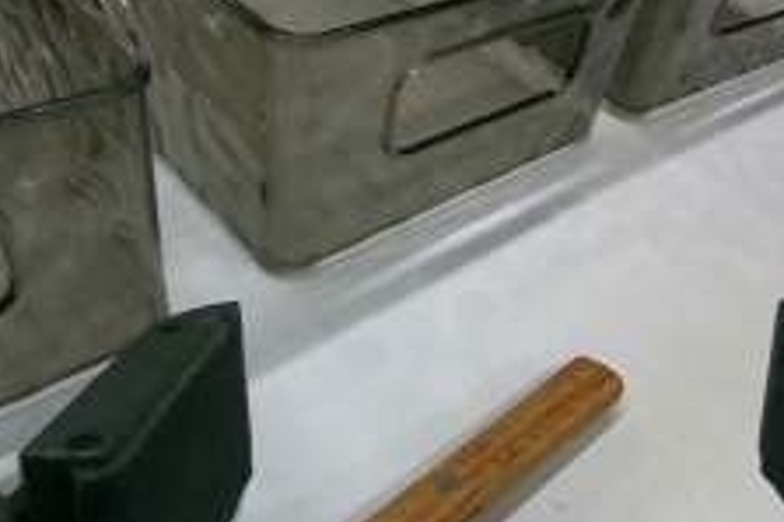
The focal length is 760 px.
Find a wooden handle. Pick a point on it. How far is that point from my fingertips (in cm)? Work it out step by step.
Where the fingertips would meet: at (512, 345), depth ≈ 11.4 cm
Wooden handle: at (491, 460), depth ≈ 17.6 cm
Forward = object depth − fingertip depth = 17.6 − 11.4 = 6.2 cm
Right of the fingertips ≈ 0.1 cm
Down from the fingertips ≈ 3.1 cm
Straight-line distance = √(forward² + right² + down²) = √(6.2² + 0.1² + 3.1²) = 6.9 cm
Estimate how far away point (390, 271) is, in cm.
23.2
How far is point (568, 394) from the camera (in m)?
0.195
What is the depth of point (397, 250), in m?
0.238
